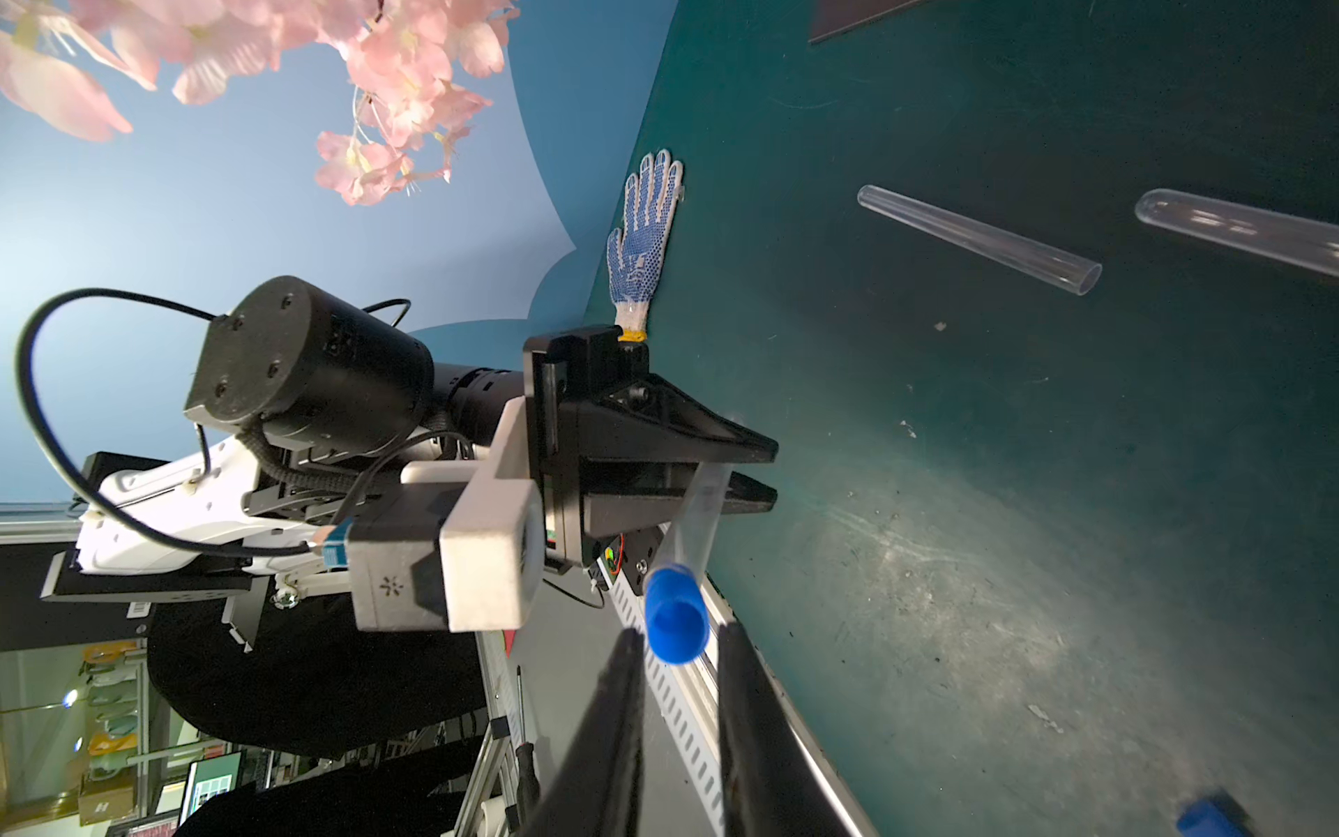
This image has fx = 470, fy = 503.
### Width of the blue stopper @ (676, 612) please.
14 mm.

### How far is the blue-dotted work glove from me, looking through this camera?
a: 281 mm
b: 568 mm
b

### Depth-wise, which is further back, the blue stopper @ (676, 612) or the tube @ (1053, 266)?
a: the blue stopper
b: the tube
b

